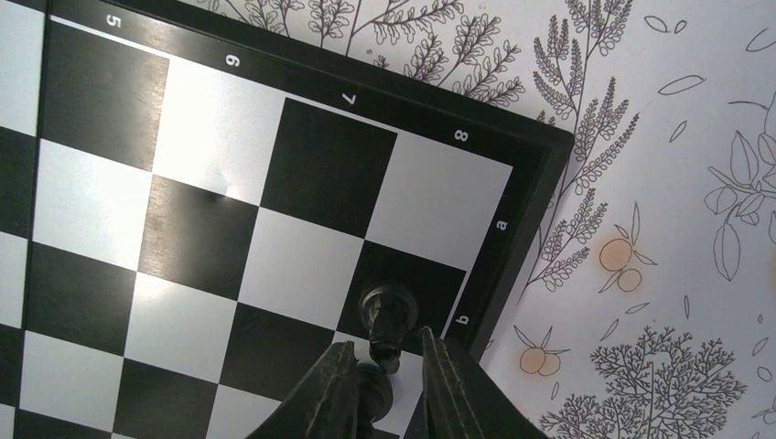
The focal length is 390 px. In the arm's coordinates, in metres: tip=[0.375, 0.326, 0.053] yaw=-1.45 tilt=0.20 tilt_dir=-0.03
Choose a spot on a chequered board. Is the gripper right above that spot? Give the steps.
Chequered board: pixel (230, 201)
Going straight down, the gripper lands at: (397, 348)
Offset right in the image ≈ -0.047 m
Offset up in the image ≈ 0.035 m
Image right, in the arm's axes = (cos(yaw), sin(yaw)) = (cos(-1.45), sin(-1.45)) = (0.121, -0.993)
Image up, in the arm's axes = (-sin(yaw), cos(yaw)) = (0.993, 0.121)
Move = offset right × image right + offset up × image up = -0.047 × (0.121, -0.993) + 0.035 × (0.993, 0.121) = (0.029, 0.051) m
New position = tip + move = (0.375, 0.326) + (0.029, 0.051) = (0.404, 0.377) m
Length of the move = √(0.029² + 0.051²) = 0.059 m
Lined up (within 0.02 m)? 0.059 ≥ 0.02, so no
